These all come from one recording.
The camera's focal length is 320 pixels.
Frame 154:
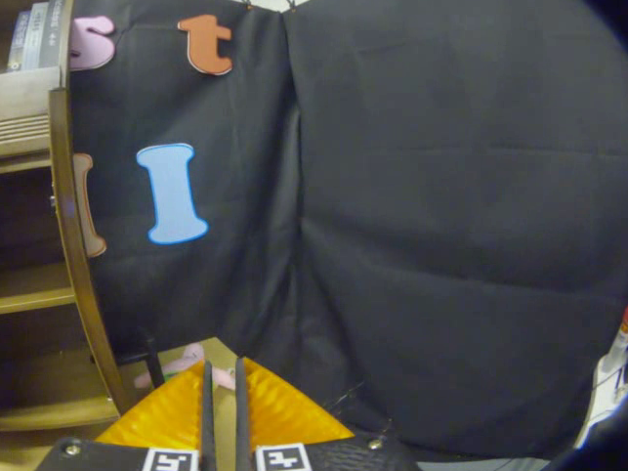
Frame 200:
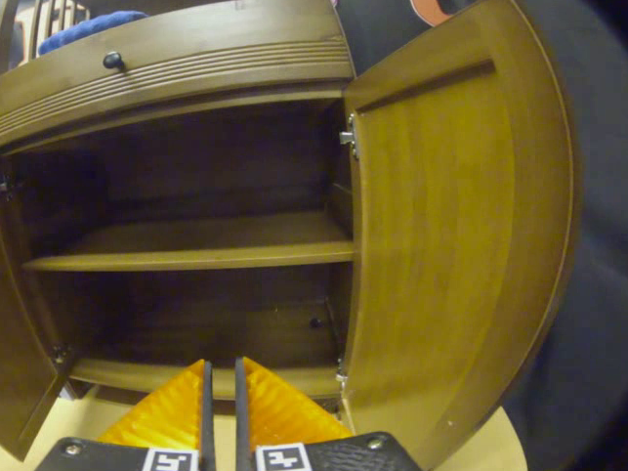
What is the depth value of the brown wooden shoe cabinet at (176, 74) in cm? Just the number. 28.7
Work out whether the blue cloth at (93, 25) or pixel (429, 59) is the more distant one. blue cloth at (93, 25)
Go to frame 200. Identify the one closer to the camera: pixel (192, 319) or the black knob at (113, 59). black knob at (113, 59)
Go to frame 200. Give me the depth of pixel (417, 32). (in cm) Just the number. 68.2
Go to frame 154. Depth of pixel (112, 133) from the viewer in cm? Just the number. 66.4
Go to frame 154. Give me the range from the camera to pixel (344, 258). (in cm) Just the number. 98.3
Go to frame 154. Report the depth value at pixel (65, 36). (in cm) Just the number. 28.2
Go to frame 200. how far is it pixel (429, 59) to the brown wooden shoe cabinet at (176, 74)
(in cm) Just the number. 27.5
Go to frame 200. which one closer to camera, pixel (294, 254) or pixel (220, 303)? pixel (294, 254)
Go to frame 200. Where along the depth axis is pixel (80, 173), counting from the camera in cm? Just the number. 50.6
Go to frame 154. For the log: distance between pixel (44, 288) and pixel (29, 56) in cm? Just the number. 47.9
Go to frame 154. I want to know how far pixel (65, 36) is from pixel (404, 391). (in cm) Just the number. 130.9
